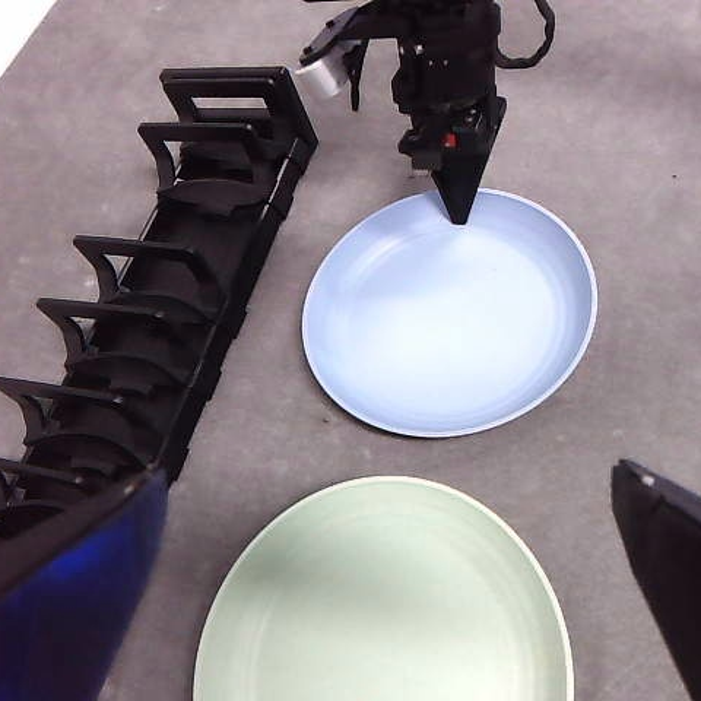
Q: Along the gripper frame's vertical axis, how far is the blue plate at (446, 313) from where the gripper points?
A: 6.6cm down
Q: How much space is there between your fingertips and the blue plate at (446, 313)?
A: roughly 33.9cm
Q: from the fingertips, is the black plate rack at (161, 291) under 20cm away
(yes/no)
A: no
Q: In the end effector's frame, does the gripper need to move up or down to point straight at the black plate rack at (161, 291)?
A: down
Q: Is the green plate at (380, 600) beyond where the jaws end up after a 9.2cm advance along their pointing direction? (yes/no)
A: yes
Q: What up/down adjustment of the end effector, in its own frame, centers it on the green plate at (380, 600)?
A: 19.5cm down
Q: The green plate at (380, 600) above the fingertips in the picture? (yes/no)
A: no
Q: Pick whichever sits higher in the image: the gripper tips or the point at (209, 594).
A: the gripper tips
